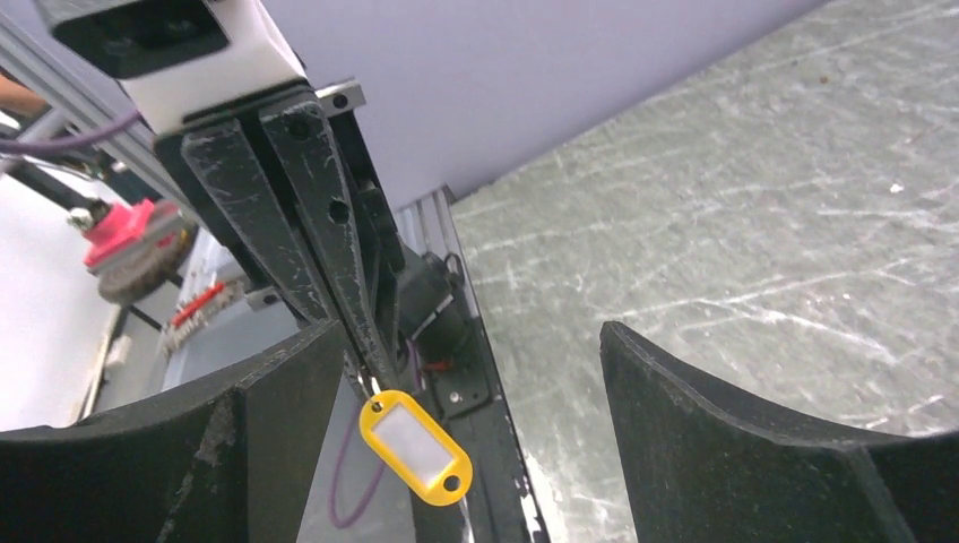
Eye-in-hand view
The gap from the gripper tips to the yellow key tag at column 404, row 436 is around 56 millimeters.
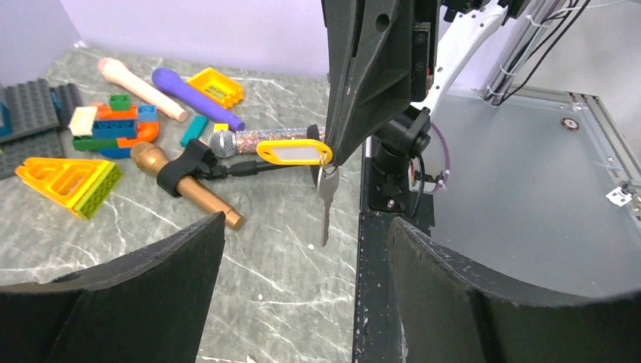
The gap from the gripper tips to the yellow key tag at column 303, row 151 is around 51 millimeters.
